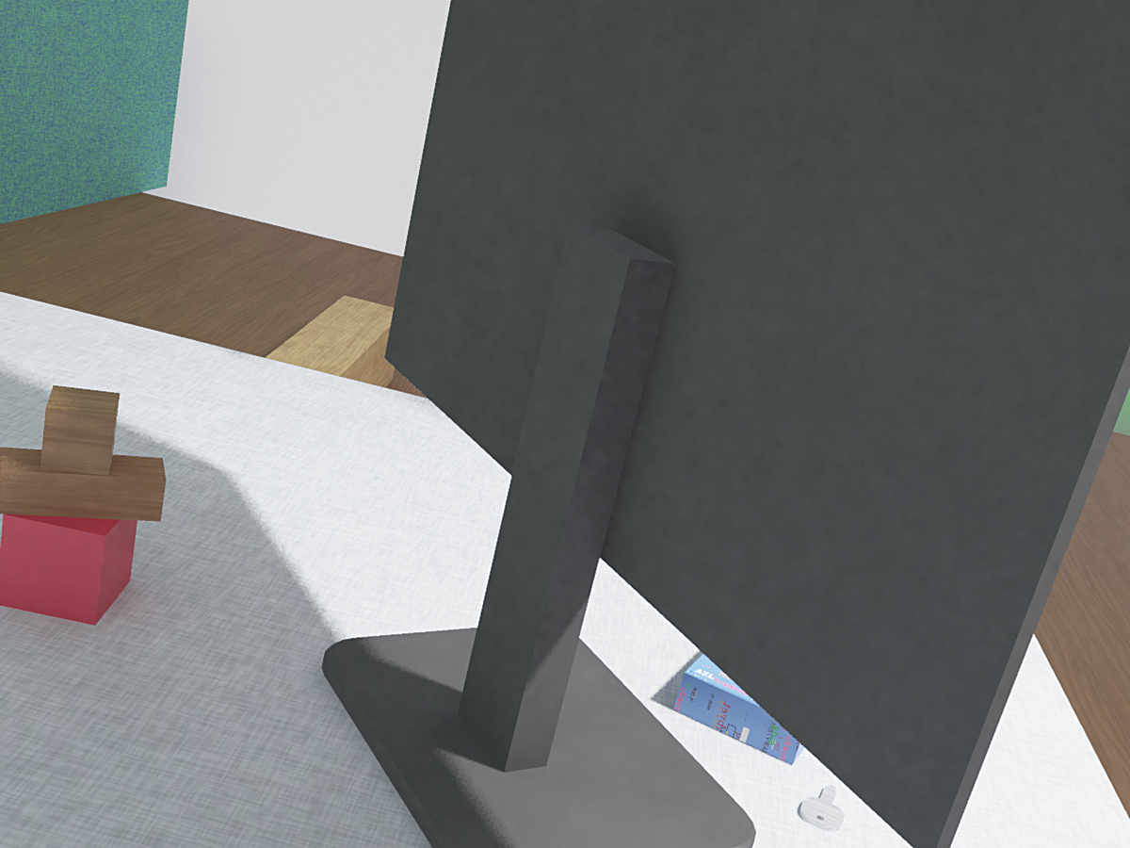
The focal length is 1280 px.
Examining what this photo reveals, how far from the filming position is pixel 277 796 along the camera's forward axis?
0.61 m

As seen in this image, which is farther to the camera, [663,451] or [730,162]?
[663,451]

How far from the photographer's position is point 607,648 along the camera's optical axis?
0.81m

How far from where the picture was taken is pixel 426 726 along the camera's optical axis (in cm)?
66.9

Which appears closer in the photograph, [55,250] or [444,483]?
[444,483]

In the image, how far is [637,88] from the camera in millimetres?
602

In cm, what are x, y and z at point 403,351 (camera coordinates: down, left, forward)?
(-4.6, 10.3, 81.6)

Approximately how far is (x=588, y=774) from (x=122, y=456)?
316 millimetres

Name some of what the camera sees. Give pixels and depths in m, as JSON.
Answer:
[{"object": "cube", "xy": [65, 564], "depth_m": 0.695}]

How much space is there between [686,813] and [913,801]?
0.21 m

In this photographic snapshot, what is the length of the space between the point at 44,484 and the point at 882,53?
483 mm

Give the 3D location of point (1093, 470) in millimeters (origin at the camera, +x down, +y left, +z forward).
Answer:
(15, -166, 402)

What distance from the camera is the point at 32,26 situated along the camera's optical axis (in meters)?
4.06

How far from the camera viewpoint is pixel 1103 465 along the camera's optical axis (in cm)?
442.5

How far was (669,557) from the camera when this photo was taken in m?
0.58

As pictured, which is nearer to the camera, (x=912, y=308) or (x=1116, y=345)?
(x=1116, y=345)

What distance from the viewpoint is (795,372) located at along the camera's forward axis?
20.01 inches

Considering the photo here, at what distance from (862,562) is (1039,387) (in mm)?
100
